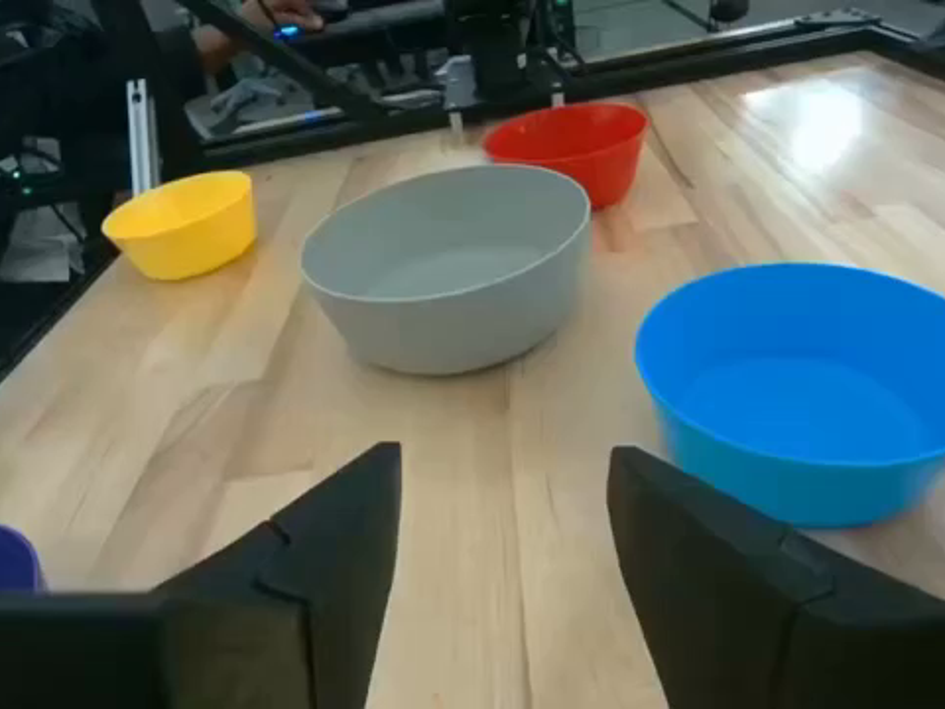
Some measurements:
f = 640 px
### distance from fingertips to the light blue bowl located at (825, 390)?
Roughly 21.4 cm

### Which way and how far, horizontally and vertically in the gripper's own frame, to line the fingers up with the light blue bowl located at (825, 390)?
14.5 cm right, 5.1 cm down

